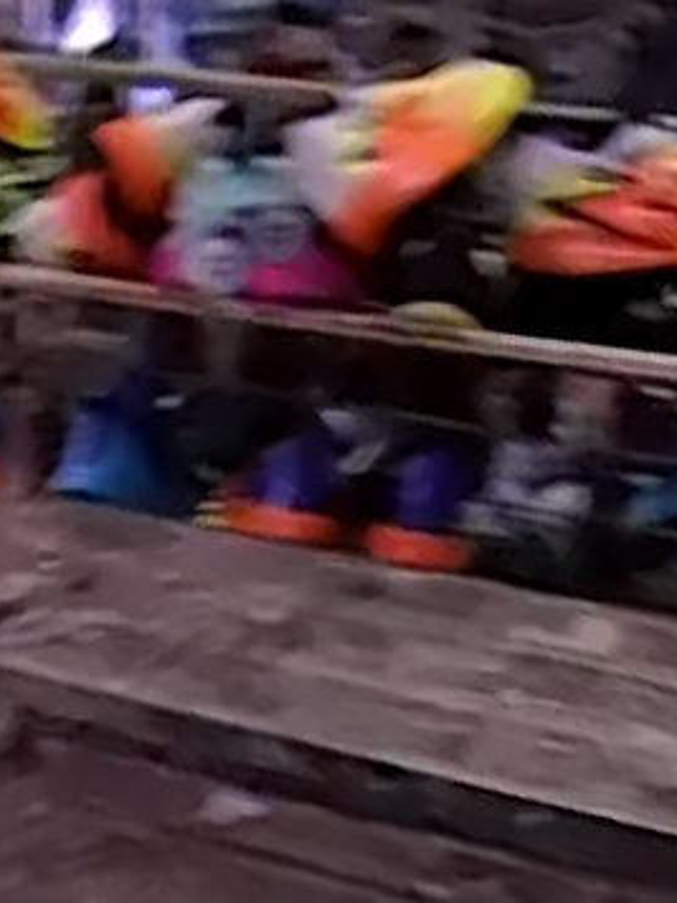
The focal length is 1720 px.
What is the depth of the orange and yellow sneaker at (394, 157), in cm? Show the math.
Opposite edges: (329, 235), (515, 66)
True size parallel to the image plane ≈ 19.7 cm
Size in pixels = √((515 − 329)² + (235 − 66)²) = 251 px
Distance from the camera = focal length × true size / size in pixels = 1720 × 19.7 / 251 = 135.0 cm
